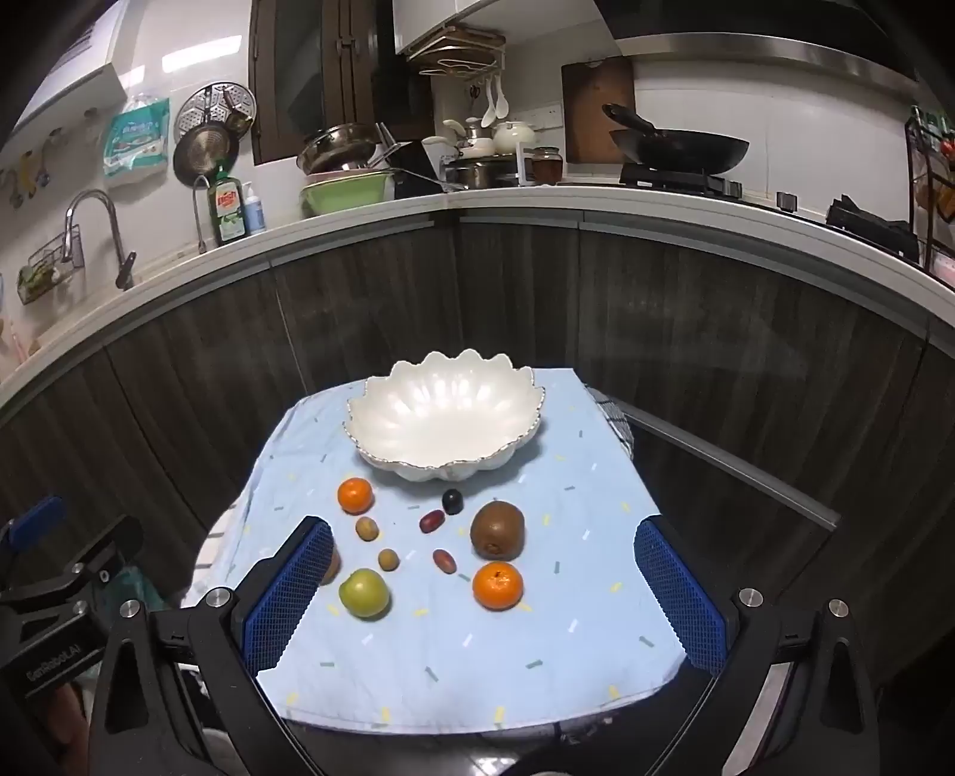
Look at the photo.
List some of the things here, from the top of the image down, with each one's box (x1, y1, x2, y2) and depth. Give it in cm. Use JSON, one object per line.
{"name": "black frying pan", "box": [602, 103, 750, 175], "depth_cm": 48.6}
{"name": "green dish soap bottle", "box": [207, 165, 249, 247], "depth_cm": 74.8}
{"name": "white scalloped bowl", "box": [343, 349, 545, 482], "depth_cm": 59.2}
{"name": "brown kiwi", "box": [470, 501, 525, 561], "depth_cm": 35.1}
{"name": "green apple", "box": [339, 568, 390, 618], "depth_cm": 30.0}

